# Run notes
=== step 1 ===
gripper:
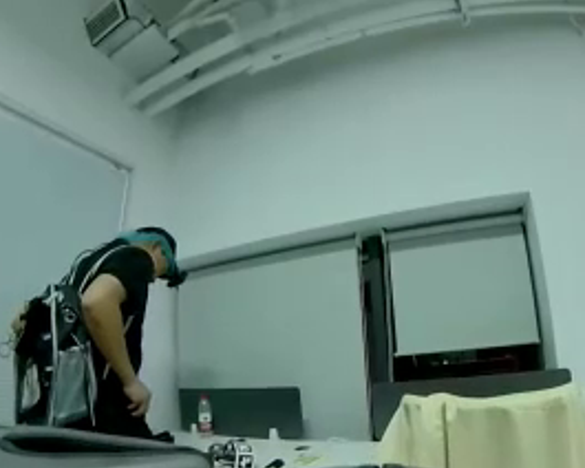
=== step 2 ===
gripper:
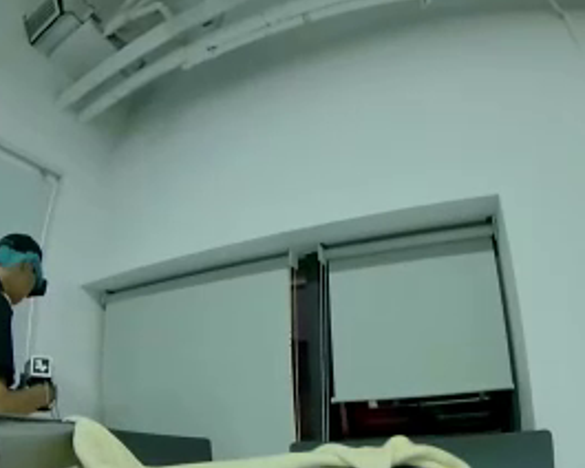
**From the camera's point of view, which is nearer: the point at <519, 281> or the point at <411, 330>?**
The point at <519, 281>.

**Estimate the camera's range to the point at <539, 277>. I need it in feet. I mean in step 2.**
2.7 feet.

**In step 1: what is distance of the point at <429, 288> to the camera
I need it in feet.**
4.8 feet.

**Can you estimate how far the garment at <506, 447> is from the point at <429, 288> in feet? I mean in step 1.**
4.0 feet.

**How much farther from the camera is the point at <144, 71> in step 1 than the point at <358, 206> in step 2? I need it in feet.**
3.6 feet.

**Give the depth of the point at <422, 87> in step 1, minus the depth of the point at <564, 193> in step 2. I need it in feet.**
2.5 feet.

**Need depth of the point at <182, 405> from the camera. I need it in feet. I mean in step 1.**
5.7 feet.

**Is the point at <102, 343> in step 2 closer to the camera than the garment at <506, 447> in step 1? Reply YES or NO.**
NO.

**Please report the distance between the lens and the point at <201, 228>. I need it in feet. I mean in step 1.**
6.9 feet.

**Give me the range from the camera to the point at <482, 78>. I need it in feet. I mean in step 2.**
4.0 feet.

